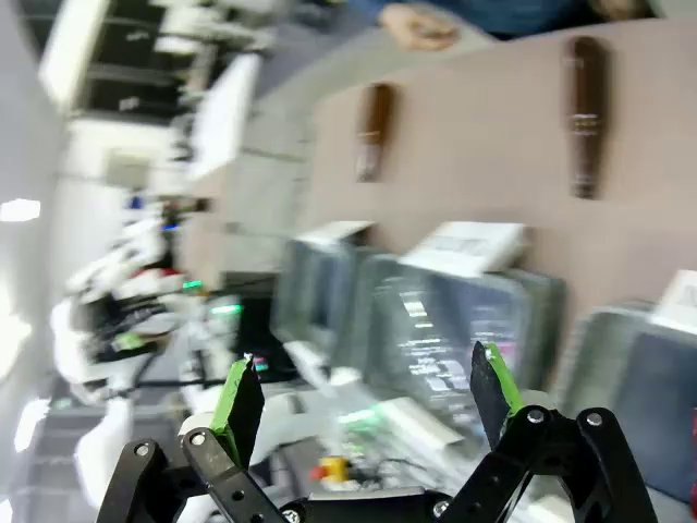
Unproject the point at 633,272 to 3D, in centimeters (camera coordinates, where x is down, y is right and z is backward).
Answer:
(0.0, 27.5, -30.4)

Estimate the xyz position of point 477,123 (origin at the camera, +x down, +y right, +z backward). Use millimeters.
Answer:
(-201, 184, -490)

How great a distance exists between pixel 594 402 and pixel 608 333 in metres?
0.072

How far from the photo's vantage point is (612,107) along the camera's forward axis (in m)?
0.310

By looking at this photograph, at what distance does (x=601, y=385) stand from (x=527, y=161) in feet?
0.859

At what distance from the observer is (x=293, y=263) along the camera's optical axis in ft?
2.687

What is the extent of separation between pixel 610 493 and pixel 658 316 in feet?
0.772

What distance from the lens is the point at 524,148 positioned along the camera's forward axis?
0.422 m

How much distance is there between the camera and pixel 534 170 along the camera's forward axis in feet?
1.348

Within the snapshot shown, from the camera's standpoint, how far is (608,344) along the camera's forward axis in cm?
29.3

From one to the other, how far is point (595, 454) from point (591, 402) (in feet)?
0.973

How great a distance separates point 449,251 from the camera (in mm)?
437

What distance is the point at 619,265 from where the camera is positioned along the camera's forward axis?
31.8 centimetres

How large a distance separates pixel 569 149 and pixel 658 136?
4.34 inches

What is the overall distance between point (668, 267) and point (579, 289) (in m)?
0.104

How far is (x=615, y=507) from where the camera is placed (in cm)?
6.1

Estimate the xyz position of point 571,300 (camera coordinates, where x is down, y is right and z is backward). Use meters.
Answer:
(0.029, 0.240, -0.367)

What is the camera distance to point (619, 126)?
30.5 centimetres
